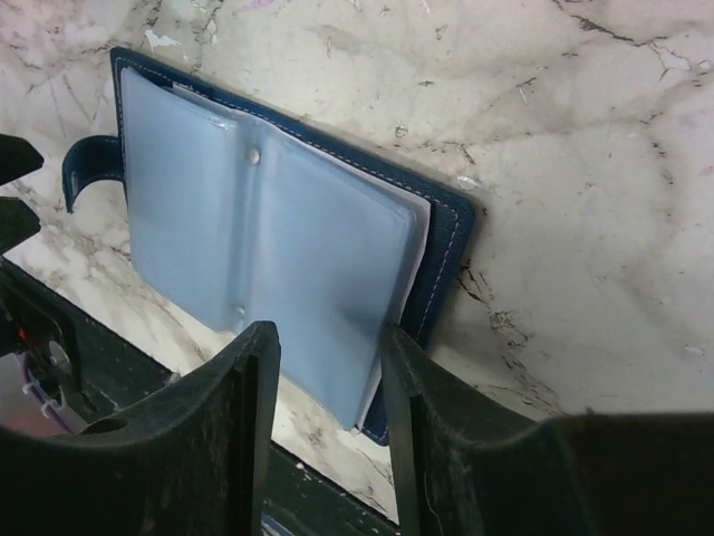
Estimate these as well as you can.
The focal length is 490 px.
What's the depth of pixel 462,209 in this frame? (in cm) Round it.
Around 13 cm.
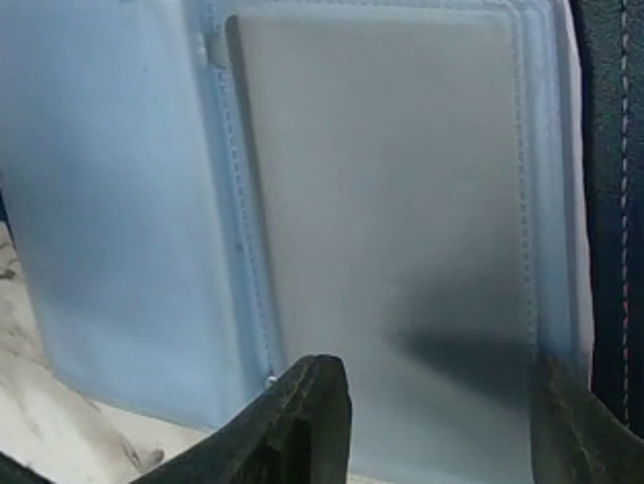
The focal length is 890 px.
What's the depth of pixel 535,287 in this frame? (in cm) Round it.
Around 14 cm.
